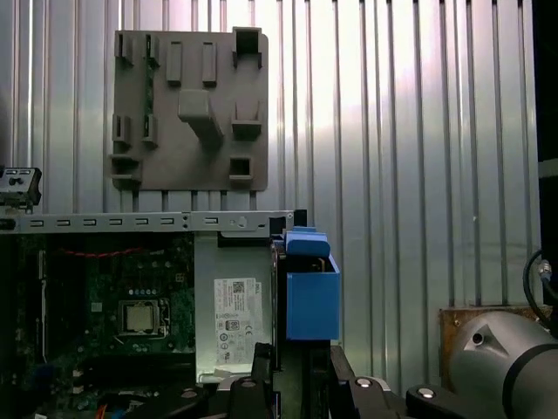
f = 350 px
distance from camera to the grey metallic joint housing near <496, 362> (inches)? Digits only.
16
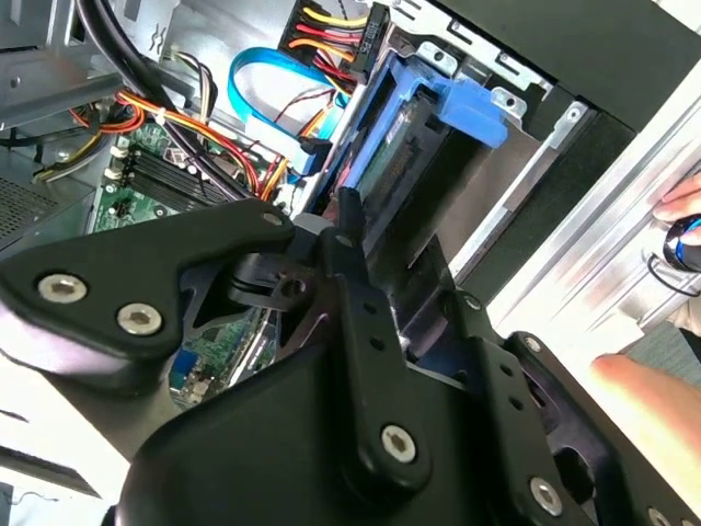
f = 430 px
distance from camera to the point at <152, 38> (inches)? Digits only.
10
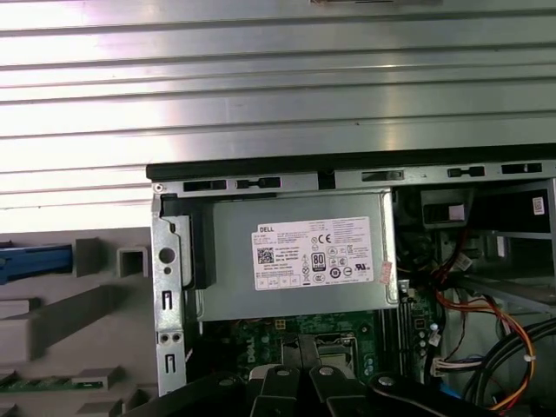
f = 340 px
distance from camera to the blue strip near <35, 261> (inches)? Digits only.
11
